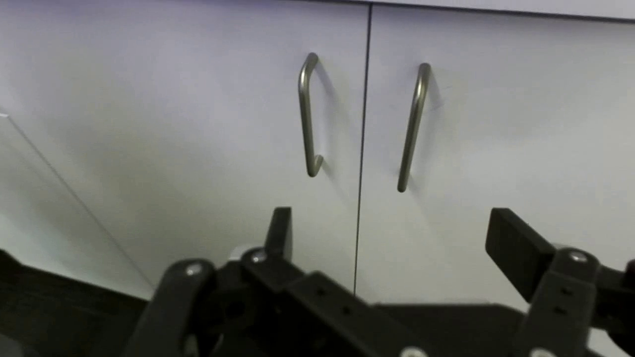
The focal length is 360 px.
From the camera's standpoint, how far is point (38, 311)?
3.260 feet

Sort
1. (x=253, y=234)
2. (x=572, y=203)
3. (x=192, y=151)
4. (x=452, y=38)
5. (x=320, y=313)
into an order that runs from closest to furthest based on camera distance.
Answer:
(x=320, y=313) → (x=452, y=38) → (x=572, y=203) → (x=192, y=151) → (x=253, y=234)

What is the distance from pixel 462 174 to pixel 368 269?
0.24 meters

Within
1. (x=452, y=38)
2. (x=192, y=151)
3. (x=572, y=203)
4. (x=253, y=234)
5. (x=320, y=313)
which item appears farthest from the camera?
(x=253, y=234)

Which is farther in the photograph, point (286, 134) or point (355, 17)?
point (286, 134)

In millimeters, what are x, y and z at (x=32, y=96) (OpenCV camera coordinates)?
(-323, -94, 410)

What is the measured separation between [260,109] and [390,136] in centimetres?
11.9

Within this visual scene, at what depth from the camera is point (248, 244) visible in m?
0.56

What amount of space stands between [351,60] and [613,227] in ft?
0.89

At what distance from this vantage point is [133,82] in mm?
350

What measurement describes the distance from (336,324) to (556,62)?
233 millimetres

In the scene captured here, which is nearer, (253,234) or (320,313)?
(320,313)

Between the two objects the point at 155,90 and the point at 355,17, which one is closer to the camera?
the point at 355,17

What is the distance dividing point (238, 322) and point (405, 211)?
0.30m

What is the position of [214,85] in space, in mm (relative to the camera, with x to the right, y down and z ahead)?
(-94, -85, 325)

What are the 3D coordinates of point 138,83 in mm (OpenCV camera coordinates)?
(-174, -93, 350)

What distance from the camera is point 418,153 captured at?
317 mm

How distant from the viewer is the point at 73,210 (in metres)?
0.64

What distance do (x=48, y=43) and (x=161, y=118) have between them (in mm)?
116

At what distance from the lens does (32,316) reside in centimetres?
98.6

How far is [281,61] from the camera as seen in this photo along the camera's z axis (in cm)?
28.6

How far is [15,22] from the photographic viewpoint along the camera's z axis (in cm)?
33.4

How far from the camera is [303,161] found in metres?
0.37
